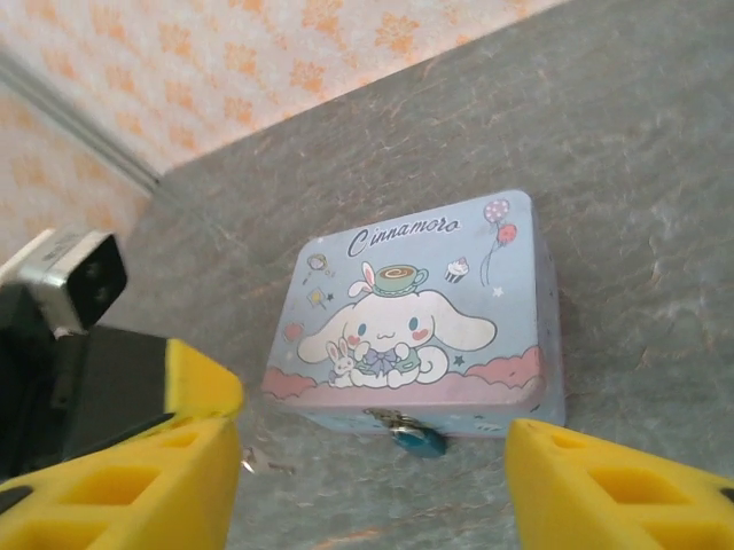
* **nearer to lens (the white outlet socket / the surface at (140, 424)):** white outlet socket not visible
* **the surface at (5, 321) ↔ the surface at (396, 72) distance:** 21 in
